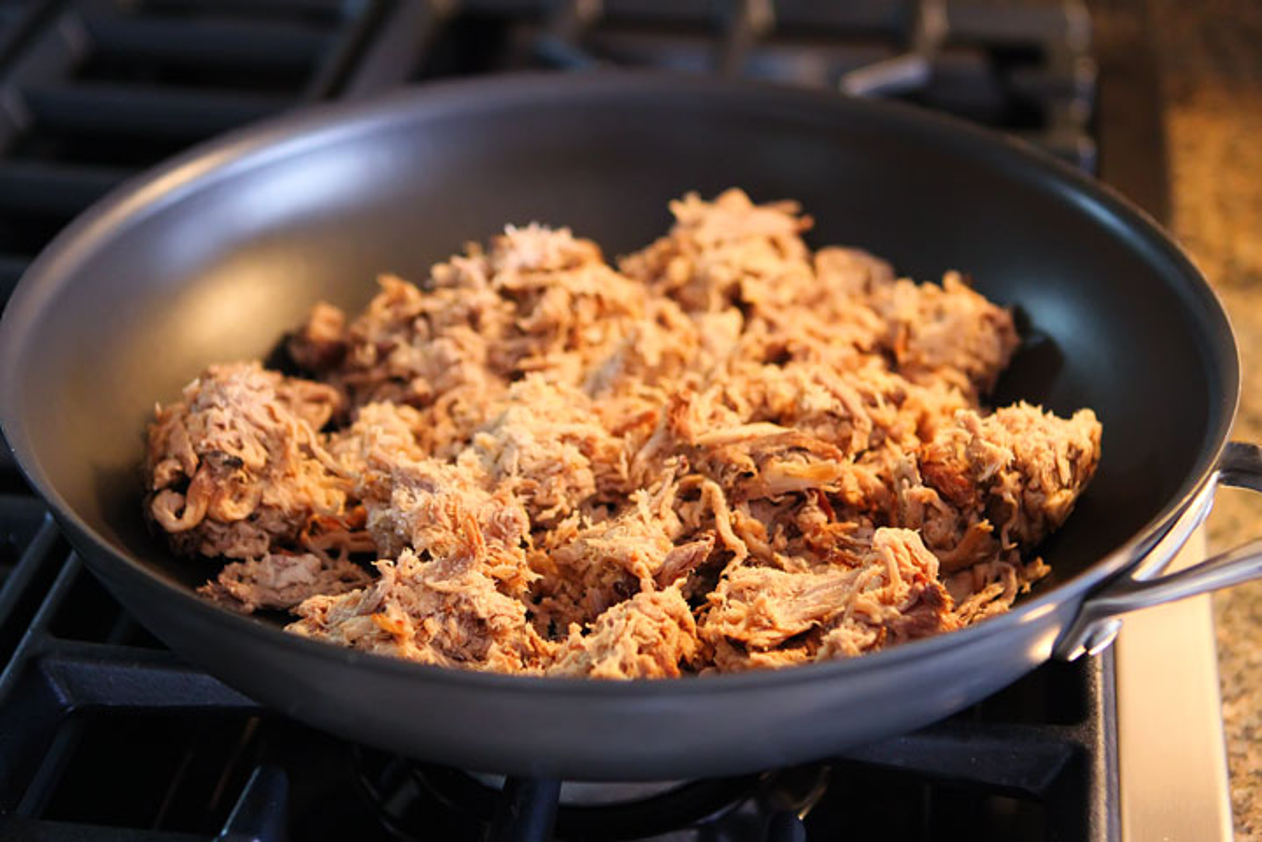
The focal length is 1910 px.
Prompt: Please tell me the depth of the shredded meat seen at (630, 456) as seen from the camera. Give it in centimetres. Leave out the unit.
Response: 46.7

